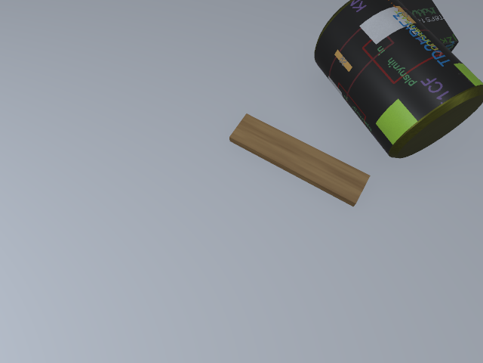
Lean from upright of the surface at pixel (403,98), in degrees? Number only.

42

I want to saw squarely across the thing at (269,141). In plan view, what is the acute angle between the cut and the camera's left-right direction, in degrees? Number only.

56

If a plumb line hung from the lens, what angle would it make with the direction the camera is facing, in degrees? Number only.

24

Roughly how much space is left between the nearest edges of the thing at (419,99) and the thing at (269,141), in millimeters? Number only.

20

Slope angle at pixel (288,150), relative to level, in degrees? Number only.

0

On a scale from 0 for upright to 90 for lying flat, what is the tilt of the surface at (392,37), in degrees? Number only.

74

